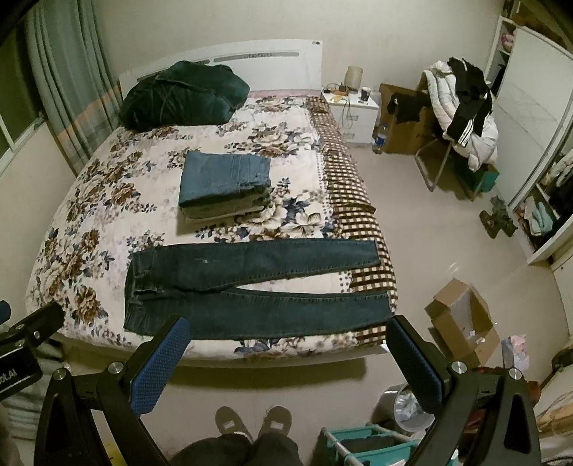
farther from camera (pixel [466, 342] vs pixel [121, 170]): pixel [121, 170]
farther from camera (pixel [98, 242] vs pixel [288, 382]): pixel [288, 382]
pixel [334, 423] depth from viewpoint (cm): 79.0
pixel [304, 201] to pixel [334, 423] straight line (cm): 98.9
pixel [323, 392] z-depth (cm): 88.4
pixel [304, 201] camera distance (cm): 88.2
